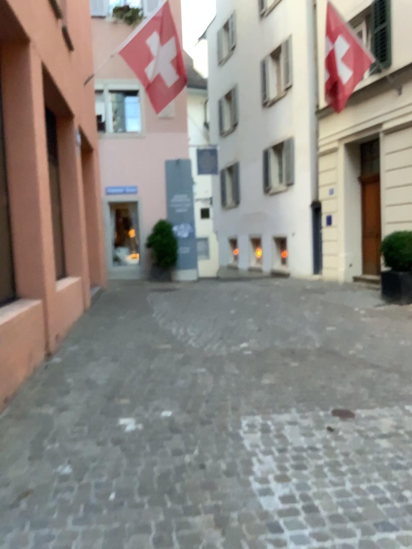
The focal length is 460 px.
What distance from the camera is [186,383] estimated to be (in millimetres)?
3990

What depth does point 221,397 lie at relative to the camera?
372cm

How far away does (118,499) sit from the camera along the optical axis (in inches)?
88.3

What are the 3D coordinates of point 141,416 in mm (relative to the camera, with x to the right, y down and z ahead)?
(-454, 1055, 3285)

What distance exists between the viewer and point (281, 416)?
3391 mm

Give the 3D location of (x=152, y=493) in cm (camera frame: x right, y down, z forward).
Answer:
(-27, 113, 231)

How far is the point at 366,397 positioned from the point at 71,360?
2.80m

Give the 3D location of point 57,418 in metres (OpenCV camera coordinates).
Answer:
(-1.03, 1.05, 3.22)

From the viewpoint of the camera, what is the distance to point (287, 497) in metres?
2.33

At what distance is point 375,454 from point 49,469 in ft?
6.36

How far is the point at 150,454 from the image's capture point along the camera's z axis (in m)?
2.72

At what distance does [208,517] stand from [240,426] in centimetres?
105

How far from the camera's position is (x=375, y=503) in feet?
7.58

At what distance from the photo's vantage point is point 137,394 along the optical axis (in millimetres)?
3703

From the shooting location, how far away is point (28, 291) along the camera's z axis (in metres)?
4.47
